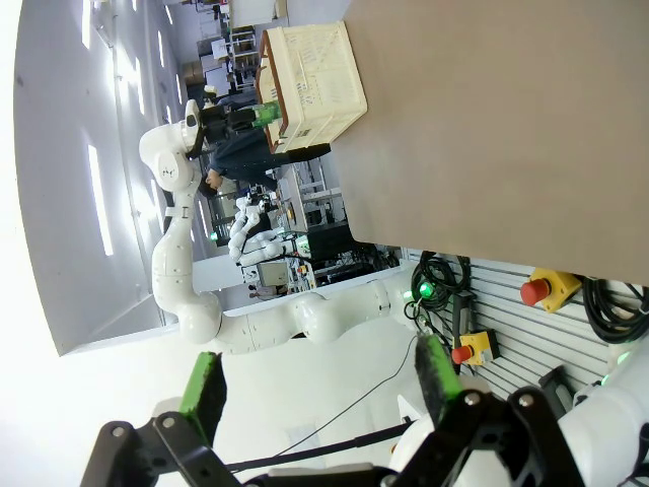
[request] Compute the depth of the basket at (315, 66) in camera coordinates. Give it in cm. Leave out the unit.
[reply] 78
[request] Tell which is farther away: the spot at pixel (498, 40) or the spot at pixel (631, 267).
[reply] spot at pixel (498, 40)
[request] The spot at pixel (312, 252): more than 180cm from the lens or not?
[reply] yes
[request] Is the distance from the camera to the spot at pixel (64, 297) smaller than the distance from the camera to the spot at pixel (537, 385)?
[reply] no
